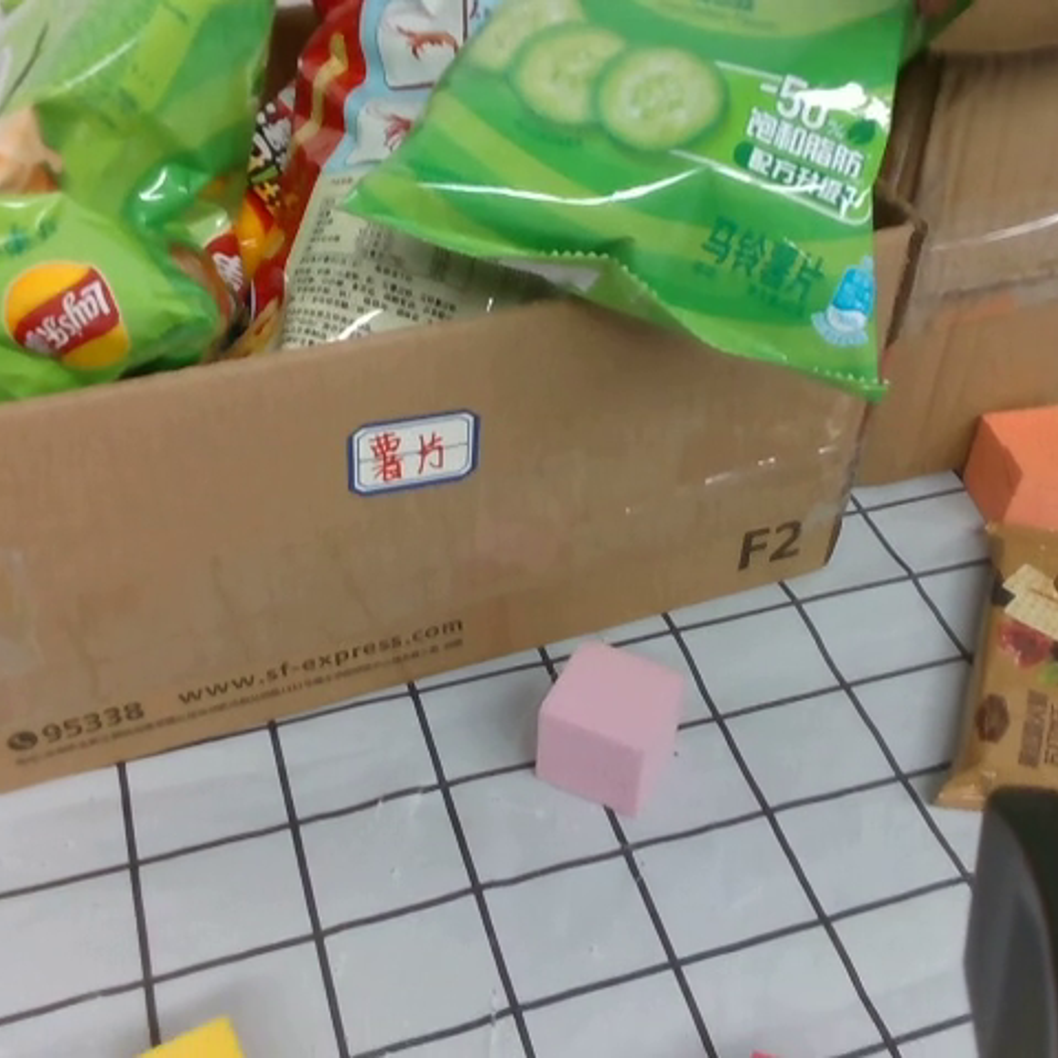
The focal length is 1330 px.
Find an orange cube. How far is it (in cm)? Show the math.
Location: (1037, 468)
Opposite edges: (1028, 524), (1044, 408)
Span in the image = √((1044 − 1028)² + (524 − 408)²) = 117 px
Physical span ≈ 4.7 cm
Depth = focal length × physical span / span in the image = 1330 × 4.7 / 117 = 53.4 cm
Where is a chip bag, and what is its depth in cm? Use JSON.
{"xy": [91, 270], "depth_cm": 33.5}
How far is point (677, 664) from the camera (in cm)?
47.7
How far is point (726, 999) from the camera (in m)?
0.386
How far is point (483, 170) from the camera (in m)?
0.319
